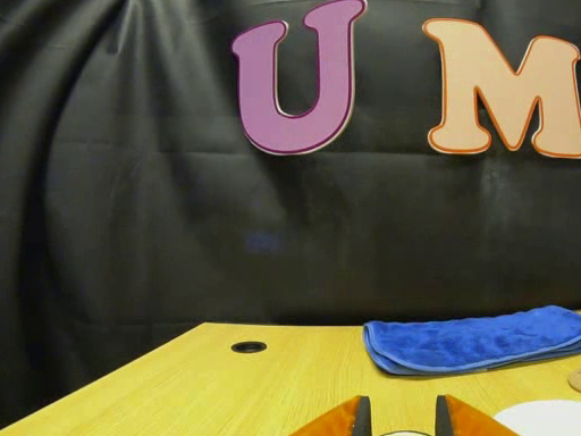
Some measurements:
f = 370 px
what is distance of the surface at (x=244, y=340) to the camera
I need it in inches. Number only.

21.8

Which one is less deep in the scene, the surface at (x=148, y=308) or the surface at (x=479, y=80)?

surface at (x=479, y=80)

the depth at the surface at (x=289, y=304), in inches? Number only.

25.0

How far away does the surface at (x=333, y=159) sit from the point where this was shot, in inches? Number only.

23.9

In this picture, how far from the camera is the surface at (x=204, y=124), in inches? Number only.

26.3

